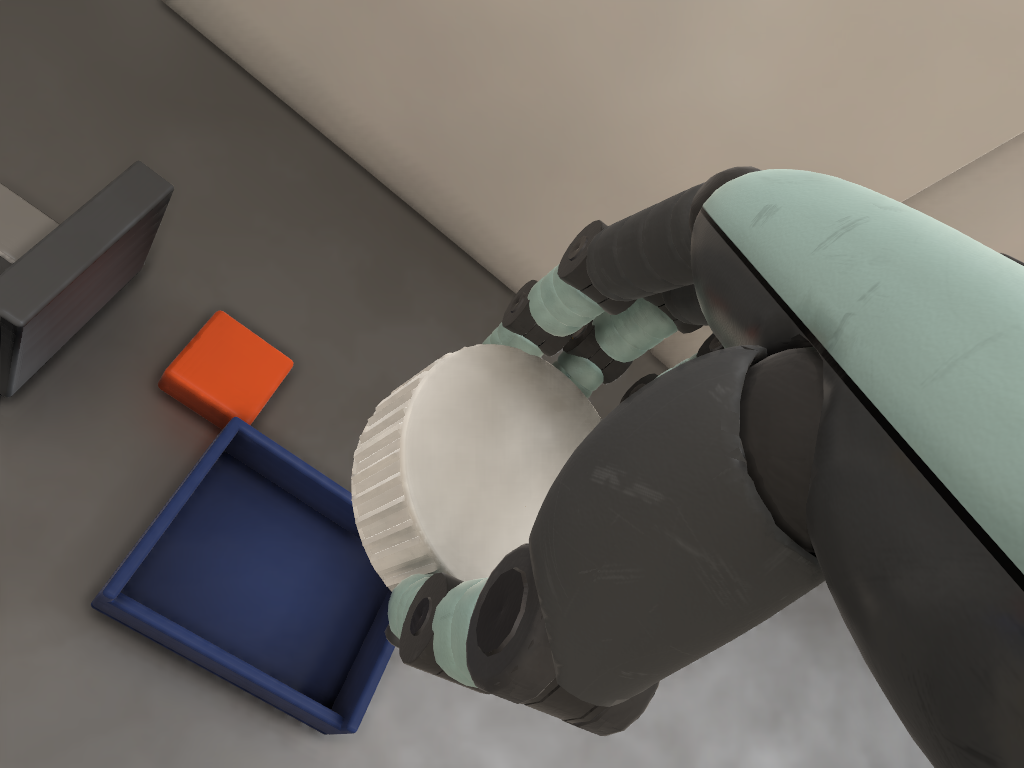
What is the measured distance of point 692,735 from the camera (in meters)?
0.506

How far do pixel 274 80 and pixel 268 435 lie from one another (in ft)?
0.818

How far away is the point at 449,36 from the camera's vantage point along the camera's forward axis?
1.413ft

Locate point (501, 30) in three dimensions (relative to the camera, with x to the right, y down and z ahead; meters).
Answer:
(-0.006, -0.201, 0.418)

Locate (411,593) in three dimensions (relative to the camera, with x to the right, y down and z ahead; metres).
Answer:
(-0.020, 0.041, 0.145)

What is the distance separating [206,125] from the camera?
464mm

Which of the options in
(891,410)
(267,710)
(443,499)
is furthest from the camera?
(267,710)

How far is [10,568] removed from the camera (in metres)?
0.322

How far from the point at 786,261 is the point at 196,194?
1.414 ft

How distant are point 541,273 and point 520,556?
451 mm

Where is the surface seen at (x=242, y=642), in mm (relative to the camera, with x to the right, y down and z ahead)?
(-132, 126, 359)

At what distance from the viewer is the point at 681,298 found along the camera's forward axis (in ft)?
0.543

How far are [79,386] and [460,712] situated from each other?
267mm

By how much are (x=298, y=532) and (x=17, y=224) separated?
197 mm

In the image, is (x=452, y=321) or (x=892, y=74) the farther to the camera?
(x=452, y=321)

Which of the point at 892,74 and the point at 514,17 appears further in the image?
the point at 514,17

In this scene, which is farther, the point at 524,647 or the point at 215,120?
the point at 215,120

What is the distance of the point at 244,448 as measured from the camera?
377mm

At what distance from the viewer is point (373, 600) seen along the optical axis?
0.406 m

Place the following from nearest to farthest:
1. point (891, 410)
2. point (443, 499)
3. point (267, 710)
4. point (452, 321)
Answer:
point (891, 410)
point (443, 499)
point (267, 710)
point (452, 321)

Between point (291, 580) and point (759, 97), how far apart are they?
35.9cm

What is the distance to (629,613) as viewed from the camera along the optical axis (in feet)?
0.274

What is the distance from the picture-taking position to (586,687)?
93 millimetres
